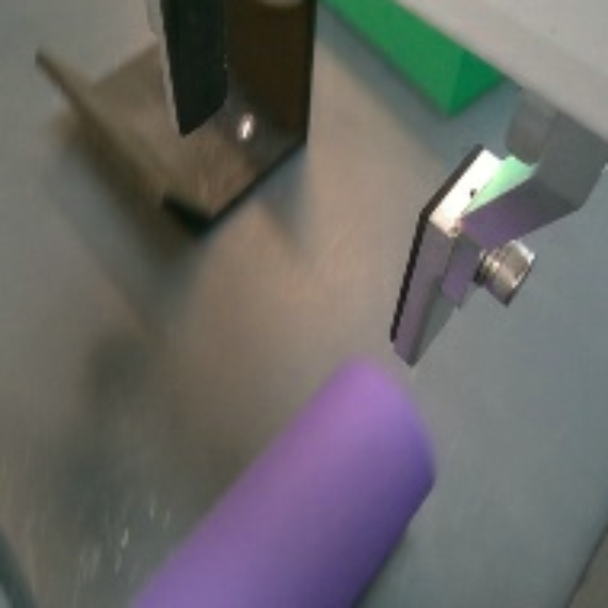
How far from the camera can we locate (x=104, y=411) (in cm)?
21.7

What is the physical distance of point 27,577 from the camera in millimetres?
185

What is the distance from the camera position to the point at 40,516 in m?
0.195

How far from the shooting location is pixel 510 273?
0.370 feet

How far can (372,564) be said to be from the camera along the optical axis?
0.547 feet

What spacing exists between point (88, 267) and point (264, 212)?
0.096 meters

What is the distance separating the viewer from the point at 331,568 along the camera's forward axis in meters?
0.154

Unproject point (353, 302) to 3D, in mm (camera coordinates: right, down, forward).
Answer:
(24, -1, 253)

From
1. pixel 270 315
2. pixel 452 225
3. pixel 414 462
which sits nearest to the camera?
pixel 452 225

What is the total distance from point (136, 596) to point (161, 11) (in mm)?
156

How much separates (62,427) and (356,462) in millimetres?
132

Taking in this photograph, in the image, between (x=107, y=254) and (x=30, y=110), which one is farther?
(x=30, y=110)

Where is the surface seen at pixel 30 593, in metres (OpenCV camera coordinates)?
(-0.104, 0.083, 0.182)

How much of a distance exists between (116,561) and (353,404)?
0.104 metres

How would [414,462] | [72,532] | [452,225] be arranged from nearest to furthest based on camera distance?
1. [452,225]
2. [414,462]
3. [72,532]

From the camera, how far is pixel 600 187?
301 millimetres

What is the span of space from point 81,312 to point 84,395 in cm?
3.6

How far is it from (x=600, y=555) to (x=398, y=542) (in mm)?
75

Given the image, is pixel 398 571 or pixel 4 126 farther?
pixel 4 126

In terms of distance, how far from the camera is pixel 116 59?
33.1 cm

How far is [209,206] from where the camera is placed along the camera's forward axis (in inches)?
10.49

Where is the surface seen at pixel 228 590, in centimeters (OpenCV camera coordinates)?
(-2.2, 6.3, 14.4)

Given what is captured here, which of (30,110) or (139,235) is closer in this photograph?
(139,235)
